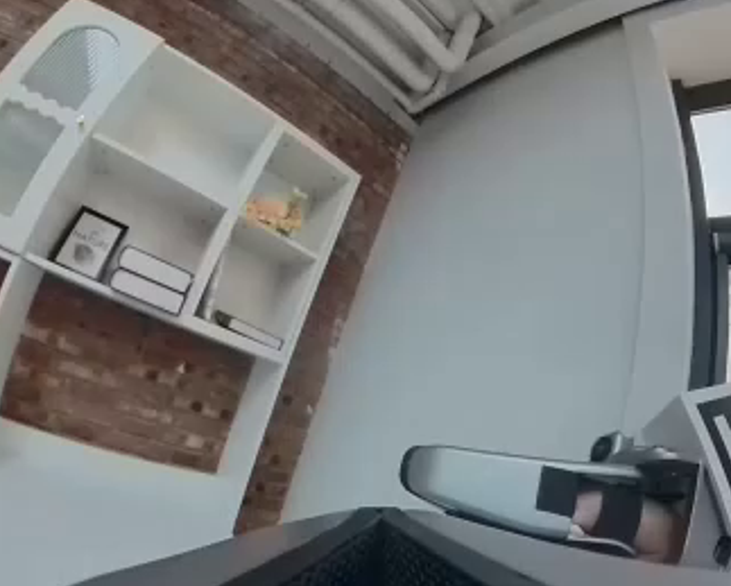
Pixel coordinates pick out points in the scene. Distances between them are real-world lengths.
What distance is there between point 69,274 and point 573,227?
124.4 cm

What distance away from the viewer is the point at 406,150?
5.651 feet

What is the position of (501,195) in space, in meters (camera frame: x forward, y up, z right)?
(1.082, 0.330, 0.446)

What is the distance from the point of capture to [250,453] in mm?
871

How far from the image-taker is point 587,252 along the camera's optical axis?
30.02 inches

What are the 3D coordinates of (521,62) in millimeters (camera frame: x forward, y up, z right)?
(1361, 1079, 699)

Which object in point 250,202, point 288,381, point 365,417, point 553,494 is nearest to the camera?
point 553,494

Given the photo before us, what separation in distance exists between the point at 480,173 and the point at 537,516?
1.279m

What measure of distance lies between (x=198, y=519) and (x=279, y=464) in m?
0.419

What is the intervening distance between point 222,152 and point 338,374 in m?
0.917

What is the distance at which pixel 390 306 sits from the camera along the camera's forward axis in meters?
1.247

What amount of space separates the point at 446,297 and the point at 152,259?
2.712 ft

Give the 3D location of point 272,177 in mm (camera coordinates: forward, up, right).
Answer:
(1208, 423, -334)

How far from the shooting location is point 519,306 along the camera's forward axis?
846mm

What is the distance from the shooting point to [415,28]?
1152mm

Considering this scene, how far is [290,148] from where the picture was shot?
106.3cm

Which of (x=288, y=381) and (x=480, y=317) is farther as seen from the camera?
(x=288, y=381)

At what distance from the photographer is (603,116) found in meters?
0.899

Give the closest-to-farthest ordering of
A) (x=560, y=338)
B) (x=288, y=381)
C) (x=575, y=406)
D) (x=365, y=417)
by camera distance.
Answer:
(x=575, y=406) → (x=560, y=338) → (x=365, y=417) → (x=288, y=381)

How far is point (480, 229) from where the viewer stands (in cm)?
108.2

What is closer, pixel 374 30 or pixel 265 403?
pixel 265 403

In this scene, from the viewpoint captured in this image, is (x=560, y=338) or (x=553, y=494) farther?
(x=560, y=338)

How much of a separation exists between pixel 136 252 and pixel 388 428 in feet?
2.738
